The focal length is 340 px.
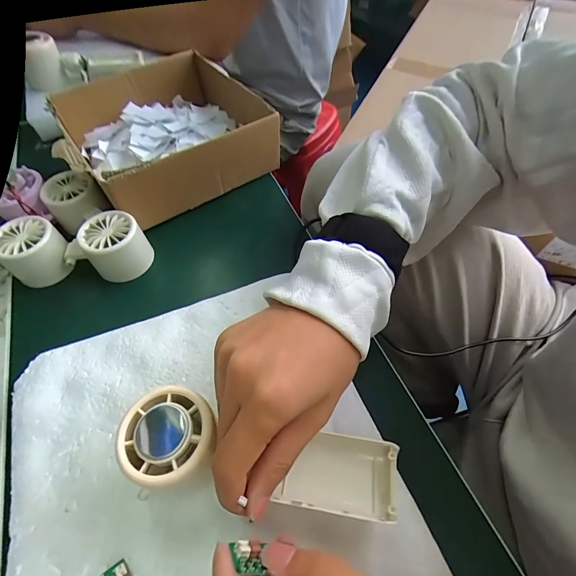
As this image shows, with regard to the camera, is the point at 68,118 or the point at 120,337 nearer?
the point at 120,337

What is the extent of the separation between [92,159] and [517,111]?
427 millimetres

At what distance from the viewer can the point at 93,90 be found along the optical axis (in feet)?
1.40

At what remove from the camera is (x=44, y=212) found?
0.35 m

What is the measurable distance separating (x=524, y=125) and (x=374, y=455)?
0.822 ft

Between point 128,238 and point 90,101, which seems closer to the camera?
point 128,238

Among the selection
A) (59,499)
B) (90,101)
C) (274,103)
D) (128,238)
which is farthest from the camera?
(274,103)

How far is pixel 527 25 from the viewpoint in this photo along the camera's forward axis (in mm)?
643

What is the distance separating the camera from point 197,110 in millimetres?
440

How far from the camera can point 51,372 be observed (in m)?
0.27

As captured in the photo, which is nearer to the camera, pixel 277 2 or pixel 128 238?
pixel 128 238

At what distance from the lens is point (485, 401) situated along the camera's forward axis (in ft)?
1.25

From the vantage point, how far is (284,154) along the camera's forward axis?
86.2 cm

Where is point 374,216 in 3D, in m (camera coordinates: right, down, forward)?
(0.058, -0.048, 0.227)

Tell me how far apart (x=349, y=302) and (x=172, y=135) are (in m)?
0.33

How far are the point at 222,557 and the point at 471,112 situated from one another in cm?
32.1

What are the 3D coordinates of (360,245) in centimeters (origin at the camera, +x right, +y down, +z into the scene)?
(4.6, -2.7, 21.6)

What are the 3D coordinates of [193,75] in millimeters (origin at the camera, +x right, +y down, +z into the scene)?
(-131, -292, 466)

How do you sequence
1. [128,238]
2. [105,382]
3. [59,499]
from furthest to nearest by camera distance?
[128,238] → [105,382] → [59,499]

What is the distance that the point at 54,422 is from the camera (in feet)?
0.84

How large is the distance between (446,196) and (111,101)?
423 millimetres

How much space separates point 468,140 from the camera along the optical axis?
9.80 inches

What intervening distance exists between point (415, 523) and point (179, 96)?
530 millimetres
